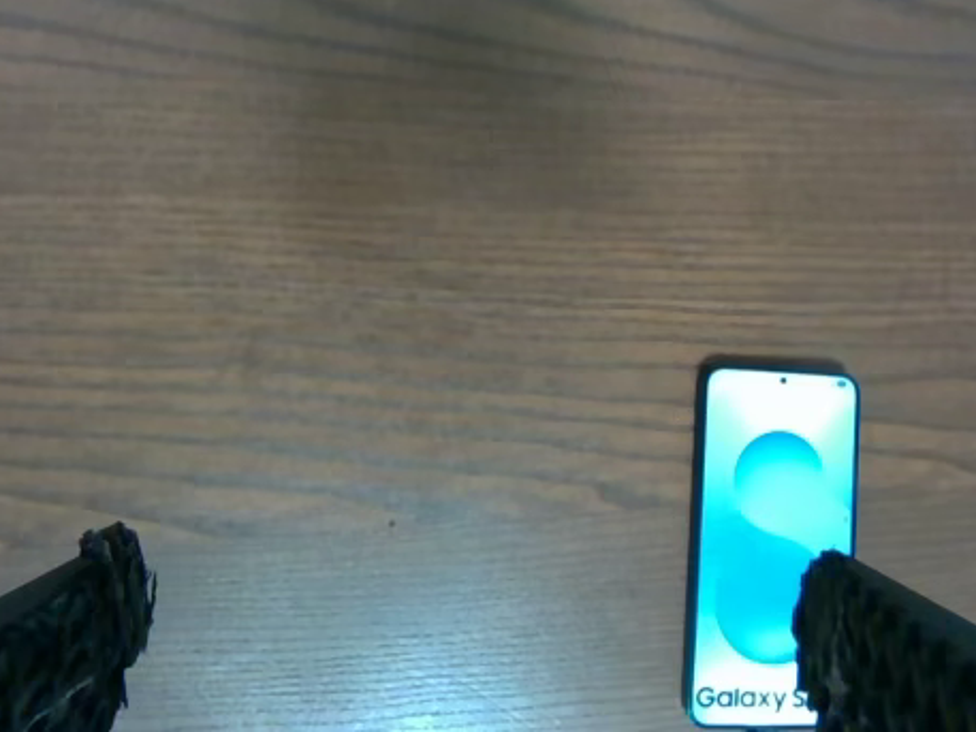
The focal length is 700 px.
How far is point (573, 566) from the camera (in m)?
0.301
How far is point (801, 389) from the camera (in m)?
0.311
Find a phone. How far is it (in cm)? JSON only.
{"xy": [778, 404], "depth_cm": 30.9}
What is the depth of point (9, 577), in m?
0.270
